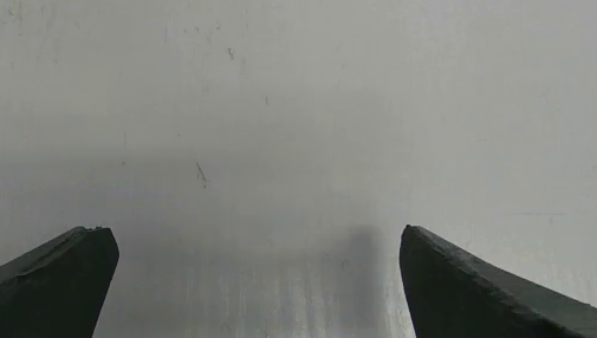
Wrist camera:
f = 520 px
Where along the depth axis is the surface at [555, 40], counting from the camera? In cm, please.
23.2

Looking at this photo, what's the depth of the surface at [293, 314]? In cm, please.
17.9

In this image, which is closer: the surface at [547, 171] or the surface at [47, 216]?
surface at [47, 216]

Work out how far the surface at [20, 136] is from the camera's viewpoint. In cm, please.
18.8

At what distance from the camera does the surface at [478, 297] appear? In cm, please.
10.1

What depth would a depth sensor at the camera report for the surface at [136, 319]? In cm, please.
17.1

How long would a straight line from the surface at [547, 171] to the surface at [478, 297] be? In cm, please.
12.9

